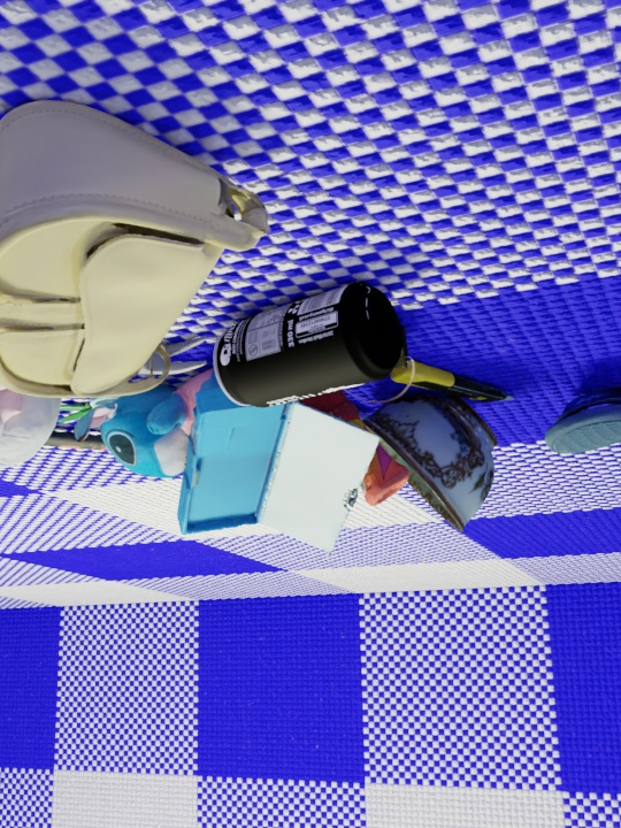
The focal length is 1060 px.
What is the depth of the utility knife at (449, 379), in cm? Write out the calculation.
Opposite edges: (397, 366), (507, 399)
Real span across the view ≈ 11.7 cm
Span in pixels = sqrt((507 - 397)^2 + (399 - 366)^2) = 115 px
Depth = focal length * real span / span in pixels = 1060 * 11.7 / 115 = 107.8 cm
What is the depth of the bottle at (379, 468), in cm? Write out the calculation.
Opposite edges: (325, 393), (391, 496)
Real span across the view ≈ 12.4 cm
Span in pixels = sqrt((391 - 325)^2 + (496 - 393)^2) = 122 px
Depth = focal length * real span / span in pixels = 1060 * 12.4 / 122 = 107.7 cm
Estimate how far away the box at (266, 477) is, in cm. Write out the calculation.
Opposite edges: (184, 474), (365, 474)
Real span across the view ≈ 17.9 cm
Span in pixels = 365 - 184 = 181 px
Depth = focal length * real span / span in pixels = 1060 * 17.9 / 181 = 104.8 cm
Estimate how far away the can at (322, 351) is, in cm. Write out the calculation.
Opposite edges: (214, 374), (401, 323)
Real span across the view ≈ 16.1 cm
Span in pixels = sqrt((401 - 214)^2 + (374 - 323)^2) = 194 px
Depth = focal length * real span / span in pixels = 1060 * 16.1 / 194 = 88.0 cm
